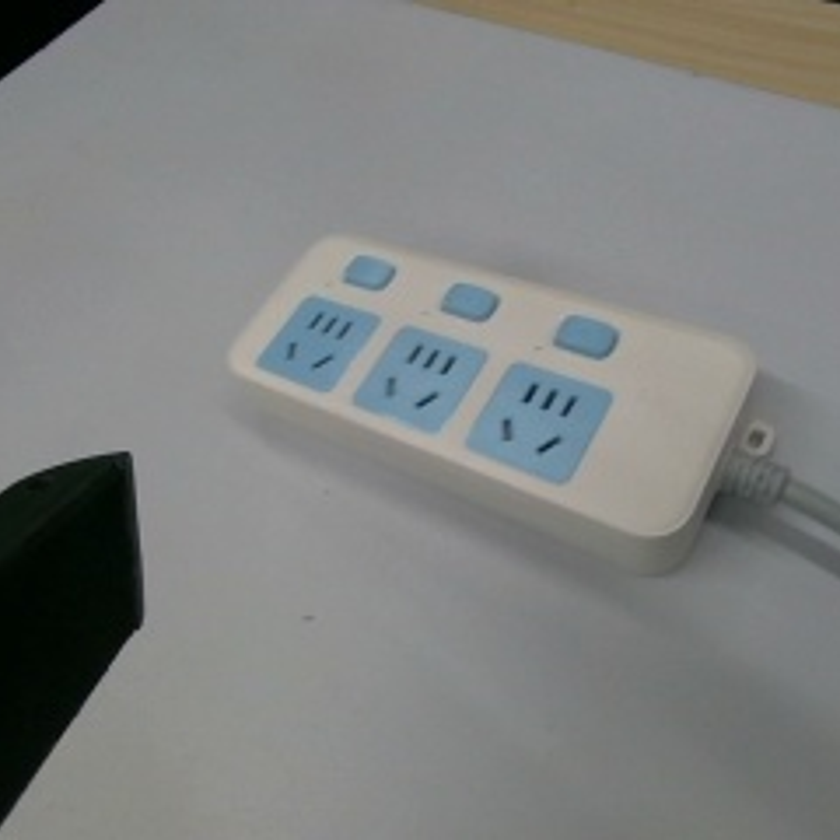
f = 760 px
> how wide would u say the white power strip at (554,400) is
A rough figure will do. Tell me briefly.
Around 7 cm, I'd say.
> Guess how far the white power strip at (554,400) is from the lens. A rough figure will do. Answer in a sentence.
I'd say 23 cm.
